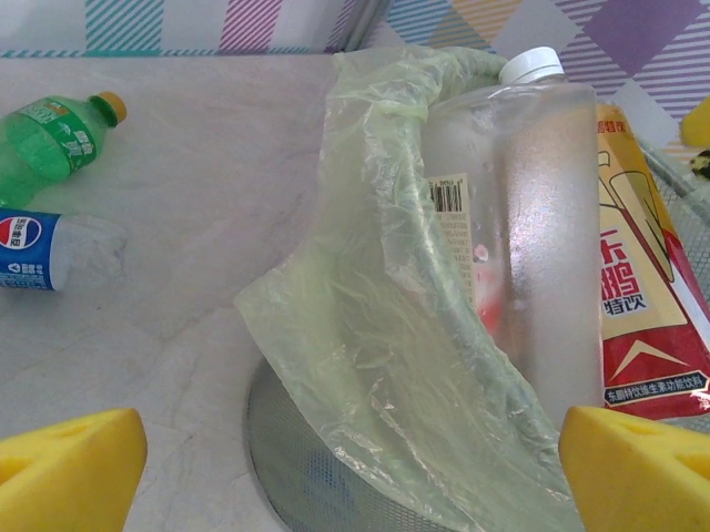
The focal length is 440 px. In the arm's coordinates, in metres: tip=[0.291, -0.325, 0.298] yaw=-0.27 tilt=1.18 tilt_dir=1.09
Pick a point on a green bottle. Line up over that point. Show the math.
Green bottle: pixel (50, 145)
Going straight down, the gripper lands: below the image
Error right in the image: about -0.163 m
Error up in the image: about 0.264 m
Image right, in the arm's axes = (cos(yaw), sin(yaw)) = (cos(-0.27), sin(-0.27)) = (0.964, -0.267)
Image up, in the arm's axes = (-sin(yaw), cos(yaw)) = (0.267, 0.964)
Move = error right * image right + error up * image up = -0.163 * (0.964, -0.267) + 0.264 * (0.267, 0.964) = (-0.087, 0.298) m
Goal = tip + move = (0.291, -0.325) + (-0.087, 0.298) = (0.204, -0.027) m
Distance to move = sqrt((-0.087)^2 + 0.298^2) = 0.310 m
Already lined up (within 0.02 m)? 0.310 >= 0.02, so no
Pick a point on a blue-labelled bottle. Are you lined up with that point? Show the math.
Blue-labelled bottle: pixel (50, 253)
Going straight down, the gripper lands: below the image
Error right in the image: about -0.127 m
Error up in the image: about 0.166 m
Image right, in the arm's axes = (cos(yaw), sin(yaw)) = (cos(-0.27), sin(-0.27)) = (0.964, -0.267)
Image up, in the arm's axes = (-sin(yaw), cos(yaw)) = (0.267, 0.964)
Move = error right * image right + error up * image up = -0.127 * (0.964, -0.267) + 0.166 * (0.267, 0.964) = (-0.078, 0.194) m
Goal = tip + move = (0.291, -0.325) + (-0.078, 0.194) = (0.213, -0.131) m
Distance to move = sqrt((-0.078)^2 + 0.194^2) = 0.209 m
Lined up (within 0.02 m)? 0.209 >= 0.02, so no
